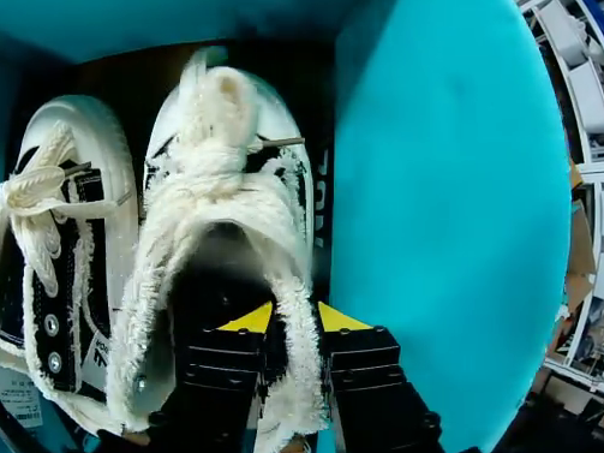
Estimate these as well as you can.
How far from the camera would you say point (263, 25) is? Reply in plain English.
Looks like 5.4 inches.
what depth is the box at (440, 171) at
Reply in plain English.
3.0 inches.
In this picture, how far from the camera is point (408, 58)? Reply in plain English.
Roughly 3.2 inches.
